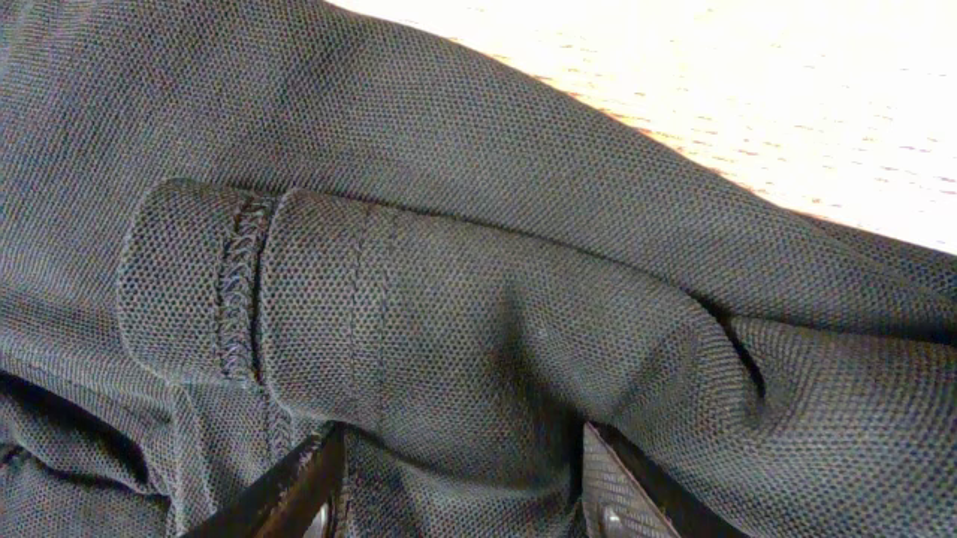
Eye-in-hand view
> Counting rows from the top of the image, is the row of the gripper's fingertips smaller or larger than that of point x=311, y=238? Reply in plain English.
The row number is larger for the gripper's fingertips.
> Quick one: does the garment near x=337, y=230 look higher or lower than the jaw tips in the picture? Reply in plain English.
In the picture, the garment near x=337, y=230 appears higher than the jaw tips.
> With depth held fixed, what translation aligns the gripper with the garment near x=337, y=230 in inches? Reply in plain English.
Translate 1.0 in to the left and 1.6 in up.
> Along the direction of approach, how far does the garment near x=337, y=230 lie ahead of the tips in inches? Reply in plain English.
That'd be 0.5 in.
